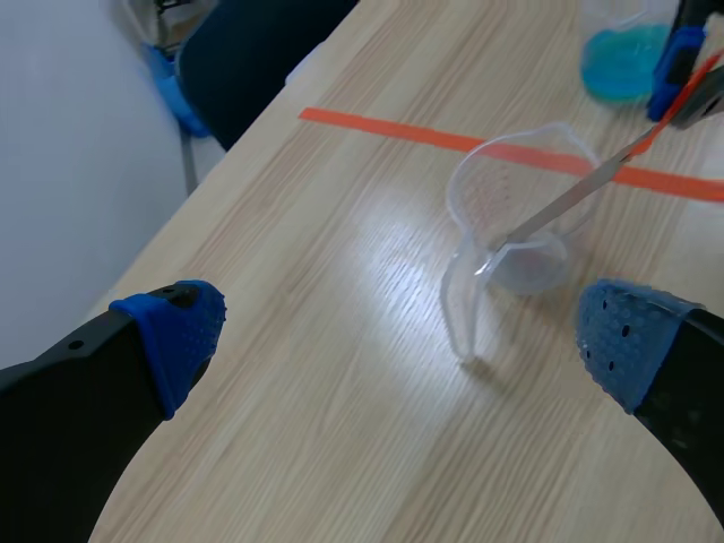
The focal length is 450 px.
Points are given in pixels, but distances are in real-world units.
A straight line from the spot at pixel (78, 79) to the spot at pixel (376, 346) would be 53.1 in long.
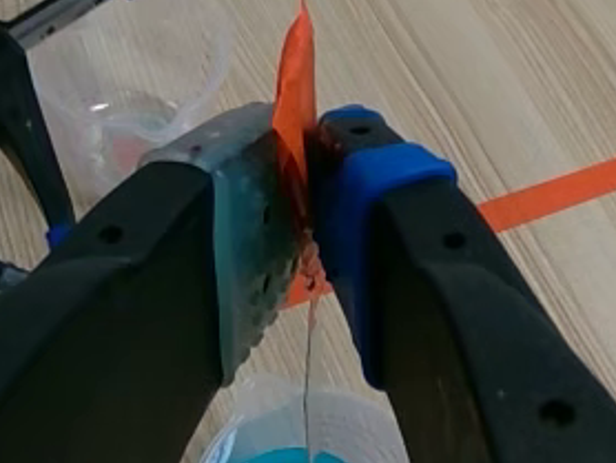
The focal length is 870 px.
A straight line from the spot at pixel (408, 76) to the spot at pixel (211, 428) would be 9.4 in long.
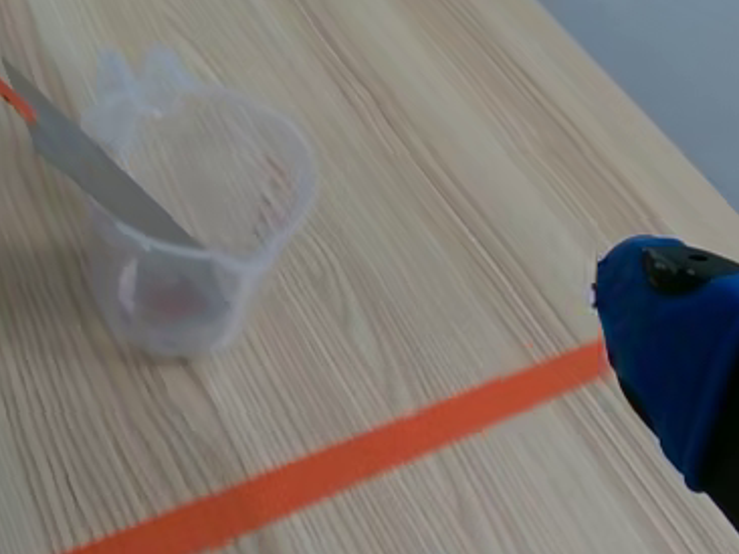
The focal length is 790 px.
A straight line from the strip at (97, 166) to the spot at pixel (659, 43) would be 33.4 in long.
